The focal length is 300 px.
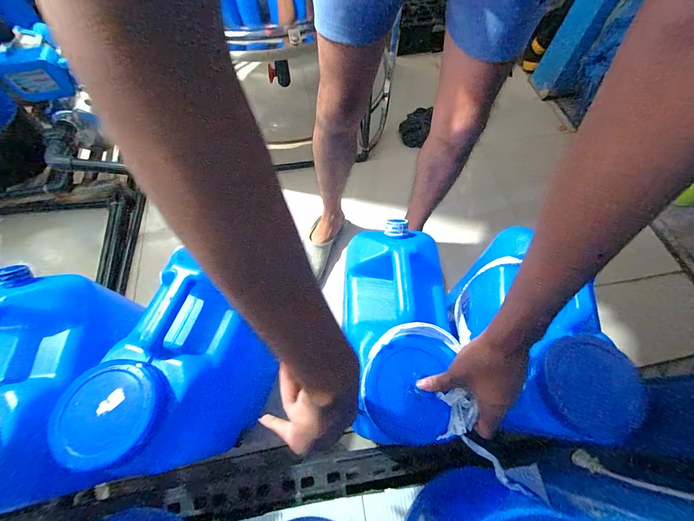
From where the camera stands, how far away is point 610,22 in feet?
2.89

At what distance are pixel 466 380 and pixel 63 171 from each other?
1210 mm

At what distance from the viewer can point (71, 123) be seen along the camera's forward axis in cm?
81.7

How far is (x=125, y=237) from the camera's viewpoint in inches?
35.70

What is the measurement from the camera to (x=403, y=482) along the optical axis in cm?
50.7

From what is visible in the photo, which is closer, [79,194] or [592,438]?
[592,438]

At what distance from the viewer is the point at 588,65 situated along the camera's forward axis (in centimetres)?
94.5

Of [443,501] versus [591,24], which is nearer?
[443,501]

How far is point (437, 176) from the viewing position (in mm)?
629

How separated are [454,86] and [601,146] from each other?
334 millimetres

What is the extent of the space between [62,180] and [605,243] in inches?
49.89

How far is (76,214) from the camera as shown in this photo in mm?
1171

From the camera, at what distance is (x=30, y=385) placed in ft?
1.37

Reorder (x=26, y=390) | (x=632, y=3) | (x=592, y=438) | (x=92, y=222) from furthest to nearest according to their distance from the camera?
(x=92, y=222) > (x=632, y=3) > (x=26, y=390) > (x=592, y=438)

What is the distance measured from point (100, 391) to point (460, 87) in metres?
0.65

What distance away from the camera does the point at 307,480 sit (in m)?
0.52

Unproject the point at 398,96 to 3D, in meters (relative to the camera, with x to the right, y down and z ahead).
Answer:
(0.234, -0.748, 1.358)

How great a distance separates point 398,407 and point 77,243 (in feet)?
4.35

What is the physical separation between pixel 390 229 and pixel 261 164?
1.066ft

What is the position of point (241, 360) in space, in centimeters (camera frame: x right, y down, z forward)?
(-18.0, 17.1, 50.9)

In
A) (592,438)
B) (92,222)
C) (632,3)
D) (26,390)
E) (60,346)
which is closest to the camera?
(592,438)

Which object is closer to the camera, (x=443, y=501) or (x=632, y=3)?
(x=443, y=501)

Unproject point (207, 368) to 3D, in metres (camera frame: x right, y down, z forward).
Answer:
(-0.204, 0.158, 0.437)
